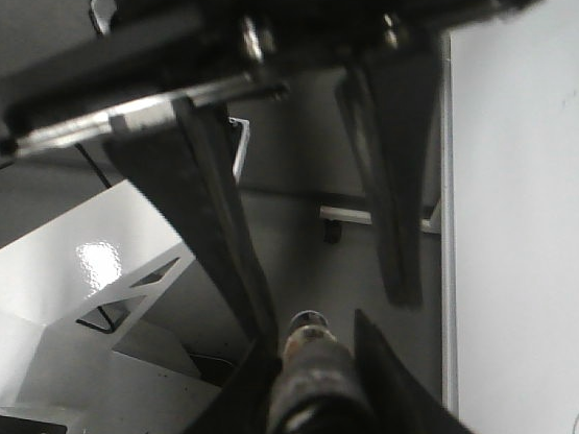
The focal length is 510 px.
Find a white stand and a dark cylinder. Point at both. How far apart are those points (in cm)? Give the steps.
White stand: at (96, 274), depth ≈ 48.0 cm
Dark cylinder: at (313, 394), depth ≈ 8.5 cm
Difference across the image ≈ 20.1 cm
Depth difference = 48.0 − 8.5 = 39.5 cm
Straight-line distance = √(difference across the image² + depth difference²) = √(20.1² + 39.5²) = 44.3 cm
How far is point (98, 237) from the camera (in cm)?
49.1
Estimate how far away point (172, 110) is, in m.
0.136
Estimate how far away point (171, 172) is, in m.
0.137
